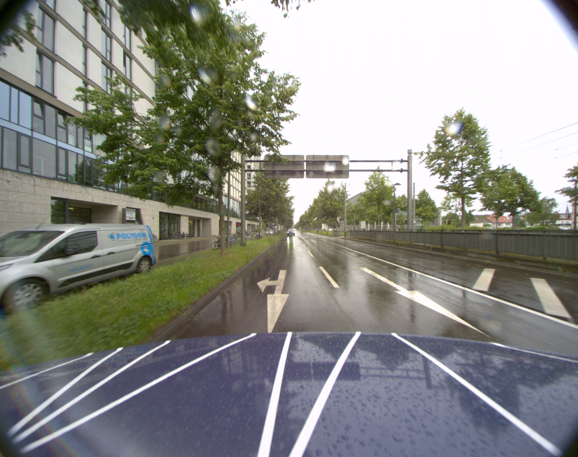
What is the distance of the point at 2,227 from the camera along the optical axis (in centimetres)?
1143

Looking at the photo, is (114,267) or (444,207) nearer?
(114,267)

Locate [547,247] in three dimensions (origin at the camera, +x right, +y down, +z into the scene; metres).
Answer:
(7.95, 0.53, 6.26)

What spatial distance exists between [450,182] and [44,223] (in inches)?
991

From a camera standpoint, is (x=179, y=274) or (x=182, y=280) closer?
(x=182, y=280)

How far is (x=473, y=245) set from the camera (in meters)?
8.81

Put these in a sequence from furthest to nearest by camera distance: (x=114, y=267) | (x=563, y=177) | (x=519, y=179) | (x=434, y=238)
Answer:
(x=519, y=179), (x=563, y=177), (x=434, y=238), (x=114, y=267)

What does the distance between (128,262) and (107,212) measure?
17697 mm

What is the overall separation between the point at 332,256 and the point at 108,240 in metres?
10.0

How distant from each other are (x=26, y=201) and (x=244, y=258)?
14.7m

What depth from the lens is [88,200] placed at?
1624 centimetres

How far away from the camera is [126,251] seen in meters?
6.36

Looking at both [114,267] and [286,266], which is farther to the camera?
[286,266]

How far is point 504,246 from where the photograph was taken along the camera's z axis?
7.53 meters

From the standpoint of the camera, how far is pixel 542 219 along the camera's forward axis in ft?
222

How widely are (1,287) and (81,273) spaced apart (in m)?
1.31

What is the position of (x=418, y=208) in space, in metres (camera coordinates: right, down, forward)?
(31.86, -5.55, 50.42)

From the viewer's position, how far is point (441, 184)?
11481 mm

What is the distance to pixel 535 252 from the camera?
6575mm

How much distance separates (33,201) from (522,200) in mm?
51727

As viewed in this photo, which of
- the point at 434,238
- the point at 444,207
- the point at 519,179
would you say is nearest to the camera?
the point at 434,238

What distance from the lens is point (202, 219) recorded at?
38.6 metres

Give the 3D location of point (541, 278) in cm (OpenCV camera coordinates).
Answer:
(737, 139, 594)
